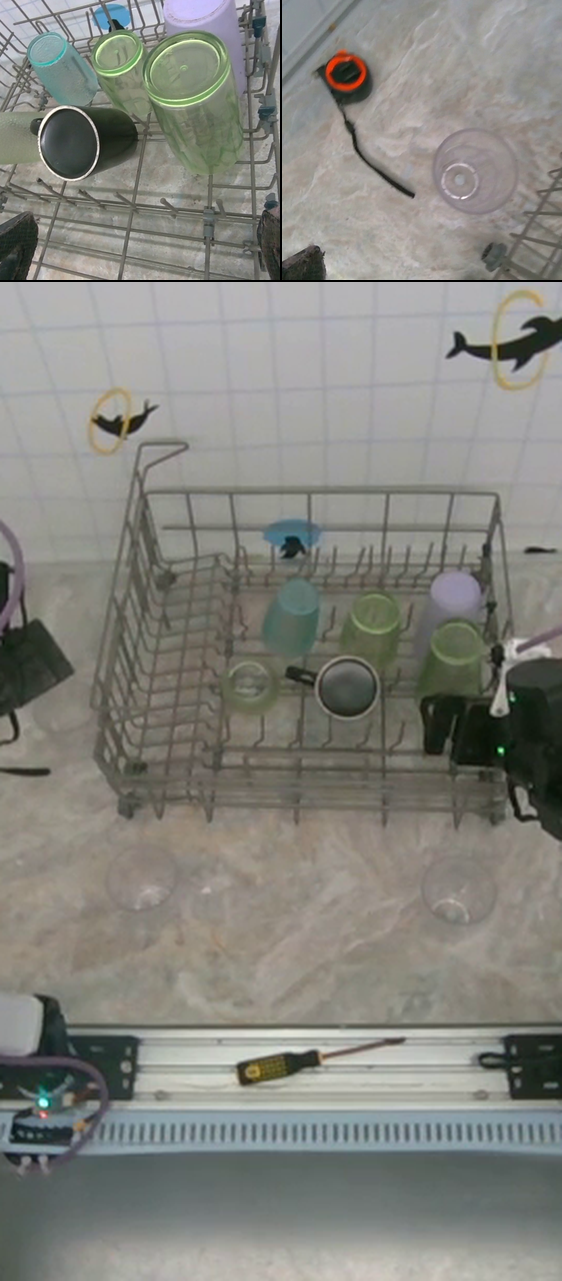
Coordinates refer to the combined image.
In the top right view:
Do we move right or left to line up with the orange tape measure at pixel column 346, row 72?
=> Going by the photo, left.
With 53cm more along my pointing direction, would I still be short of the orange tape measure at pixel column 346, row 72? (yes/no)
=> No.
